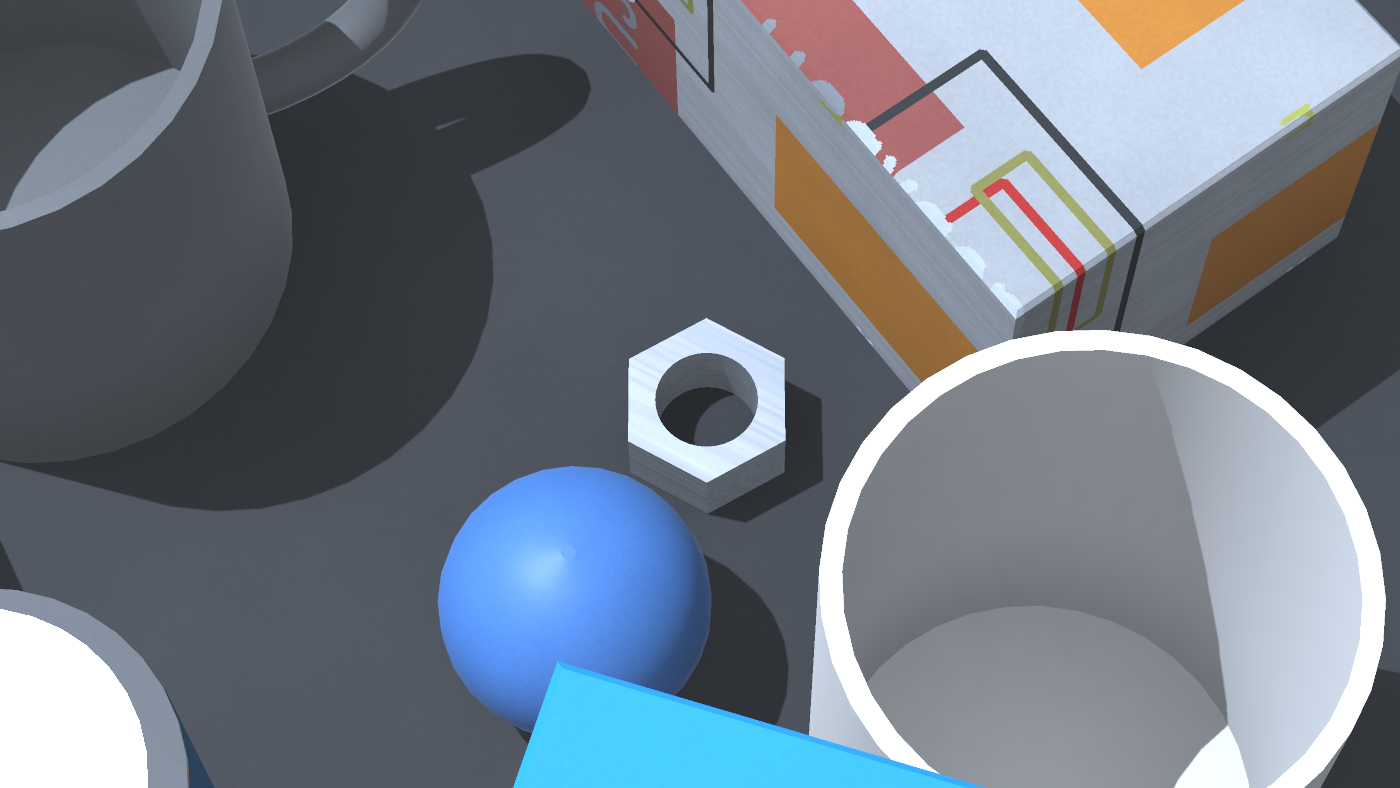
What's the camera's distance to the ball @ 572,589? Reply in plain English. In camera coordinates, the ball @ 572,589 has a depth of 475 millimetres.
How far apart are the nut @ 701,367 and point 1110,179 in real space, point to point? Reply in plain English. Taking depth into account, the nut @ 701,367 and point 1110,179 are 84 millimetres apart.
What's the distance to point 217,151 from the camera position? Reply in plain English. From the viewpoint of this photo, point 217,151 is 486 millimetres away.
I'm checking: the nut @ 701,367 further than 300 millimetres from the camera? Yes.
Between point 46,783 and point 311,54, which is further from where the shot was taken? Reply in plain English. Of point 311,54 and point 46,783, the camera is farther from point 311,54.
Let me know the depth of point 550,287. Reply in plain English. The camera sees point 550,287 at a depth of 543 millimetres.
